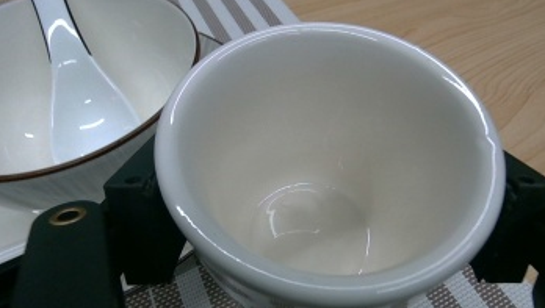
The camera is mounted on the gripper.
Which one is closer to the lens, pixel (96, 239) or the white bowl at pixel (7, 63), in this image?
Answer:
pixel (96, 239)
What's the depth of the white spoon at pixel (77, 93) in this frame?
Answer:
0.173 m
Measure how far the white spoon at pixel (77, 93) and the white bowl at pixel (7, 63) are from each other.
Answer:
0.036 m
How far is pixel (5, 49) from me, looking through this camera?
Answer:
0.172 m
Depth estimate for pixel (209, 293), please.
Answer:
0.159 m
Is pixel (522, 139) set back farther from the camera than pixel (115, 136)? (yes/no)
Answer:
yes
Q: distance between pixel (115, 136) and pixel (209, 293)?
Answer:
0.086 m
